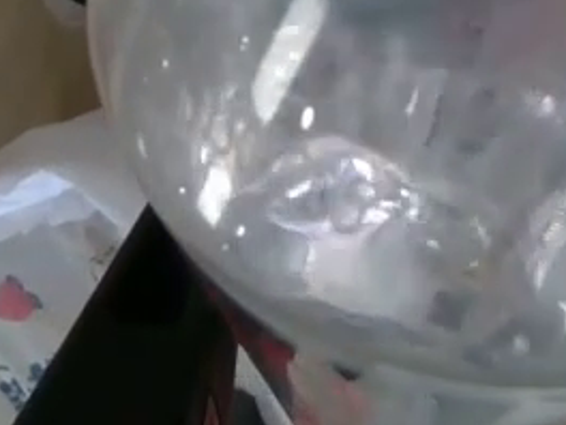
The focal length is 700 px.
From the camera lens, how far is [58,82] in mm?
492

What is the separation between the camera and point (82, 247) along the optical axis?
473 millimetres

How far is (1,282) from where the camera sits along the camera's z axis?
451 mm

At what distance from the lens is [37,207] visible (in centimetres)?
39.8

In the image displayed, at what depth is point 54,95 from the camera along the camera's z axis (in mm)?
502

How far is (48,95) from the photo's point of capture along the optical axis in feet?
1.664

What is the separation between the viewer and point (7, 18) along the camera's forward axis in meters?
0.523
